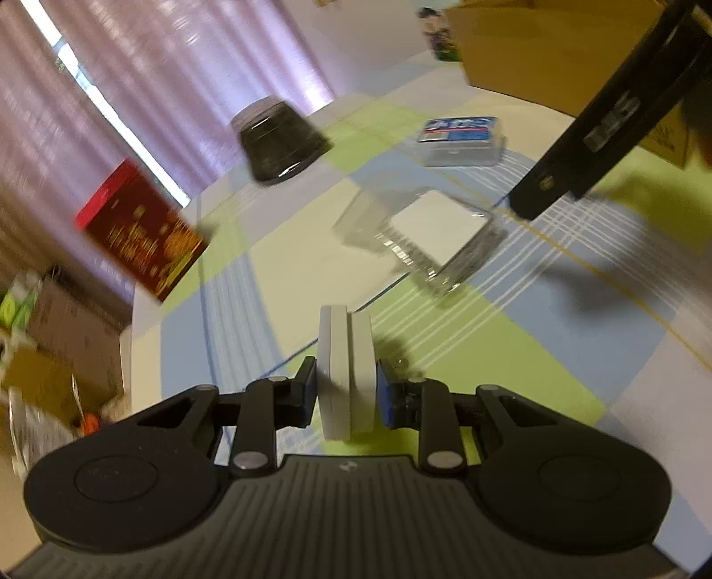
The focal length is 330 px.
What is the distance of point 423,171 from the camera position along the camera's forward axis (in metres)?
0.325

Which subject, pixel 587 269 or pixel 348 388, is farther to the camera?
pixel 587 269

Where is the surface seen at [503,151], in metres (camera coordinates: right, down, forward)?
(0.158, -0.135, 0.294)

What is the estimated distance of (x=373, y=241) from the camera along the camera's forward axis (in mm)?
294

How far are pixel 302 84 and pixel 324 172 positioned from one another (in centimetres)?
112.0

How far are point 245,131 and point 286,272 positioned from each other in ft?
0.778

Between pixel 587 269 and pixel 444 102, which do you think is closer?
pixel 587 269

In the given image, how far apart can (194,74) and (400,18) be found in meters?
0.892

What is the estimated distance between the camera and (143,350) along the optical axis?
1.155 ft

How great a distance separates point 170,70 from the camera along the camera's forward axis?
98.6cm

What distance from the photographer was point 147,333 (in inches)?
14.53

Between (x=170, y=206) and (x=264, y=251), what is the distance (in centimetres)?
14.7

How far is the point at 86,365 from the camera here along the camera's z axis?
2.570 ft

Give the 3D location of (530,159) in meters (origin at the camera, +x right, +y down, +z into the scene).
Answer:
(0.176, -0.120, 0.269)

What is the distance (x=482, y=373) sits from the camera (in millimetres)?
183

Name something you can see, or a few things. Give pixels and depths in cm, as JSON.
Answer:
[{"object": "white case", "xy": [346, 370], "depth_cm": 13.1}, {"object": "checked tablecloth", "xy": [285, 263], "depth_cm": 32.9}]

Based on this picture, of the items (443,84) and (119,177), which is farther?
(443,84)

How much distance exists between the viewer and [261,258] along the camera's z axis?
13.91 inches
